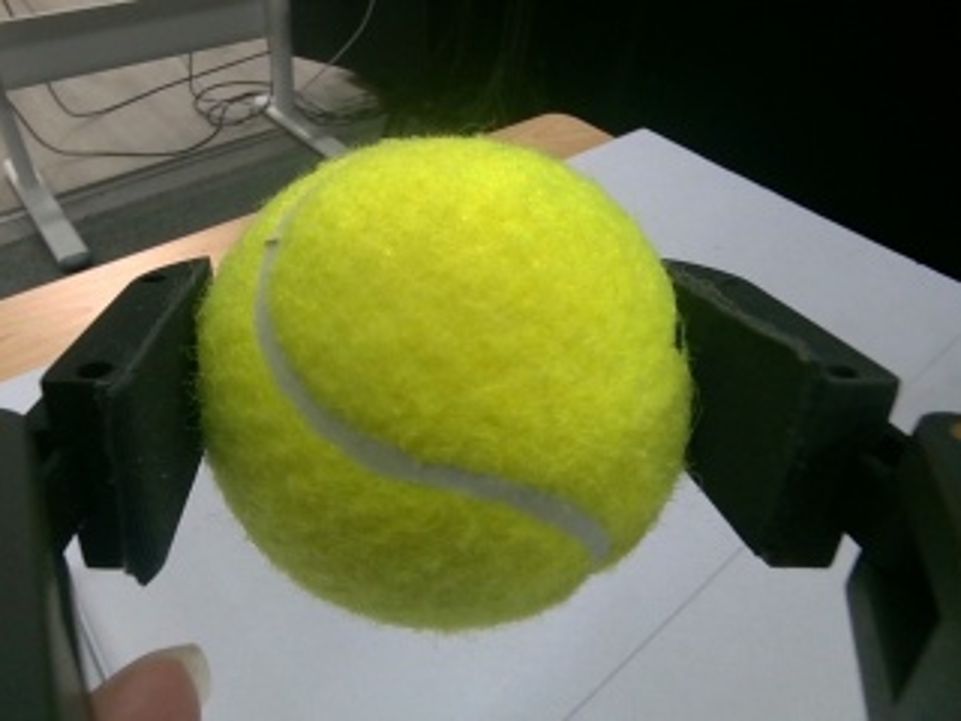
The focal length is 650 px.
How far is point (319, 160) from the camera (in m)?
1.897
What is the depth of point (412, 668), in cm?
25.7
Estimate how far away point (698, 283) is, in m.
0.099
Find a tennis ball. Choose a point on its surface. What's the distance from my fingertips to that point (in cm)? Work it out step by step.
Where the fingertips would meet: at (419, 332), depth: about 10.8 cm
Tennis ball: at (445, 380), depth: about 7.8 cm
Forward = object depth - fingertip depth = 7.8 - 10.8 = -3.0 cm
Right of the fingertips: about 0.2 cm
Down from the fingertips: about 0.7 cm
Total distance = sqrt(forward^2 + right^2 + down^2) = sqrt((-3.0)^2 + 0.2^2 + 0.7^2) = 3.1 cm
